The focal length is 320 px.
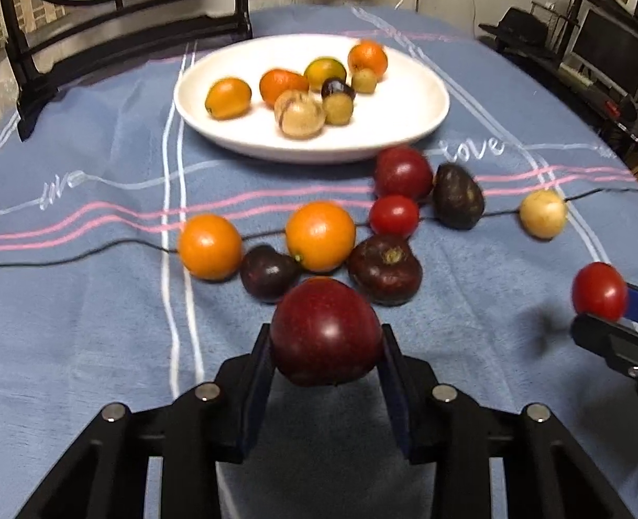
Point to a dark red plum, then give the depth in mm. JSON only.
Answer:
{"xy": [326, 331], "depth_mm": 96}

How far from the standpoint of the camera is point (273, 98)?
252mm

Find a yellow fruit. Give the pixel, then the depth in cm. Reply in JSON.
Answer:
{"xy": [542, 213], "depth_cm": 18.9}

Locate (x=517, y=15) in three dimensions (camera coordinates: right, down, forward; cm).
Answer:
(73.3, -89.5, 75.9)

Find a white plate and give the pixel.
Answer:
(409, 127)

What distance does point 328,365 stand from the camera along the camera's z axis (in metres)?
0.10

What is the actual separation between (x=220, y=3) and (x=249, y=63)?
790mm

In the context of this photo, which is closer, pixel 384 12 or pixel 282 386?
pixel 282 386

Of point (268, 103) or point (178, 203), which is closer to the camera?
point (178, 203)

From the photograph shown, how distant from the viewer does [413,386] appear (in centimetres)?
8.3

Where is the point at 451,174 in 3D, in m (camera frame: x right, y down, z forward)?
(0.085, -0.054, 0.188)

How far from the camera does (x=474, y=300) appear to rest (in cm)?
17.7

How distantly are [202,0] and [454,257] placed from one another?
3.574 feet

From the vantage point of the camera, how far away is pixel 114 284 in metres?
0.17

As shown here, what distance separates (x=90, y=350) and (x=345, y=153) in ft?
0.66

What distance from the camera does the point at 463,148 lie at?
255 mm

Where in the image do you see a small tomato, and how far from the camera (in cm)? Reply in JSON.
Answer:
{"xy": [394, 216], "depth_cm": 18.3}

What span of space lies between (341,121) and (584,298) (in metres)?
0.22

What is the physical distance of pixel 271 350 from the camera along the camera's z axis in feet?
0.35

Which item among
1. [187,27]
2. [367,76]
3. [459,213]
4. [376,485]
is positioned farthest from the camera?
[187,27]

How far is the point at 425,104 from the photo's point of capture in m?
0.27

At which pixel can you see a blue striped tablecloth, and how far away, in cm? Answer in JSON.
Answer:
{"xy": [63, 336], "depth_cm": 14.5}
